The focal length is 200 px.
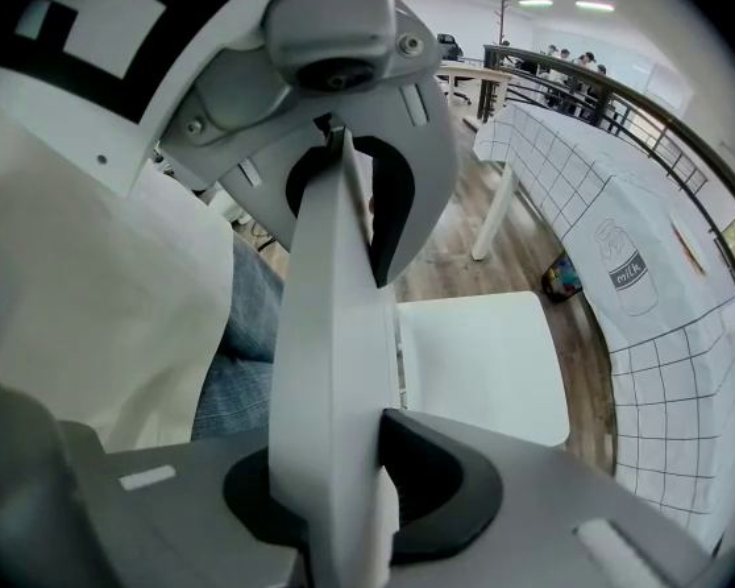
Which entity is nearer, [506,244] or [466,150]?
[506,244]

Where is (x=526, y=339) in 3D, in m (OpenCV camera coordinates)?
(0.388, 0.104, 0.403)

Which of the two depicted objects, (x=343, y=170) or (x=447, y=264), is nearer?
(x=343, y=170)

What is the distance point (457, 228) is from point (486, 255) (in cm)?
23.8

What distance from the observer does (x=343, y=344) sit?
0.216ft

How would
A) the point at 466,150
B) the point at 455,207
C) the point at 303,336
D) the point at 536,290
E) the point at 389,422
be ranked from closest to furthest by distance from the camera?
the point at 303,336 → the point at 389,422 → the point at 536,290 → the point at 455,207 → the point at 466,150

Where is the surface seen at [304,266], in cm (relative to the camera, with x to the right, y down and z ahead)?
(-2.4, -1.1, 7.5)

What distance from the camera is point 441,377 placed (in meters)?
0.402

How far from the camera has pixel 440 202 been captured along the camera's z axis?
85mm

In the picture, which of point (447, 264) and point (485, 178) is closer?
point (447, 264)

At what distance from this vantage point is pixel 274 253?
1.233 metres

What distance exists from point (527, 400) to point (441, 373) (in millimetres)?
216

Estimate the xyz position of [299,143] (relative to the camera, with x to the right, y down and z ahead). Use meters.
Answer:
(-0.024, -0.055, 0.062)

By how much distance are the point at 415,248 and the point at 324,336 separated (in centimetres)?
7.3

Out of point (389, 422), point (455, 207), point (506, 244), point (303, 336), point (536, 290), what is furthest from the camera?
point (455, 207)

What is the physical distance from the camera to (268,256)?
4.042 ft

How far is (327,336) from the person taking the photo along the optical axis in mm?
59

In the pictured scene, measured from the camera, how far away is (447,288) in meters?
0.944

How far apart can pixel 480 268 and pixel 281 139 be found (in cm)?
110.5

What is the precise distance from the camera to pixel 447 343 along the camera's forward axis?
1.431 feet

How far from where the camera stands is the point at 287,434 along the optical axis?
1.83 inches

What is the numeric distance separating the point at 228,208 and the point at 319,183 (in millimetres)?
1604

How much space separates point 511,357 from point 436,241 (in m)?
0.824
